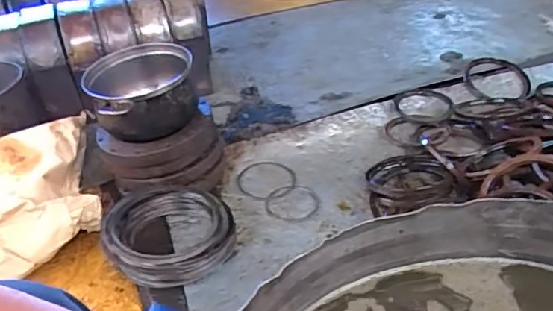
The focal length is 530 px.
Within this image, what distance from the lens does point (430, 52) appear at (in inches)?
68.35

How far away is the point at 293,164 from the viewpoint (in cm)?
119.3

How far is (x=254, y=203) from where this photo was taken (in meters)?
1.101

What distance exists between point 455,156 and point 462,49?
74.9 centimetres

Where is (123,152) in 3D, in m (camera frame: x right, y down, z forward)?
(-0.295, -0.006, 1.024)

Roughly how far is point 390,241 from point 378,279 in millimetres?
48

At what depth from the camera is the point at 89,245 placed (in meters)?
1.046

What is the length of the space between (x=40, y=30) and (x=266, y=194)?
0.717 metres

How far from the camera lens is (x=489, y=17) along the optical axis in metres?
2.053

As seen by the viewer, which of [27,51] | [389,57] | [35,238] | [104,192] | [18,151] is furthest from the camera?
[389,57]

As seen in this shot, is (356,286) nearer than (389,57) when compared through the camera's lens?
Yes

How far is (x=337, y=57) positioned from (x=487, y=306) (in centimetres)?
127.1

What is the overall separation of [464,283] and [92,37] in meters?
1.147

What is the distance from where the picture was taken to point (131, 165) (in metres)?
1.028

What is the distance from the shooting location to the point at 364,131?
1.291 m

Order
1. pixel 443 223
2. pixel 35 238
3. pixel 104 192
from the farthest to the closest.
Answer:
pixel 104 192 > pixel 35 238 > pixel 443 223

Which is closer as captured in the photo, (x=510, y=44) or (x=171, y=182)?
(x=171, y=182)

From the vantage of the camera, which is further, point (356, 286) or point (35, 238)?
point (35, 238)

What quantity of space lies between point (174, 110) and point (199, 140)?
0.076 metres

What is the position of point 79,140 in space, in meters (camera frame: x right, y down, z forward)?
(-0.418, -0.032, 1.130)

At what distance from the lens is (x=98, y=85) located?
3.737ft

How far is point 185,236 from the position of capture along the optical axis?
3.343ft

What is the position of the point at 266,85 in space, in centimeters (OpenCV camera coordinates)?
(-2.9, -21.1, 157.5)
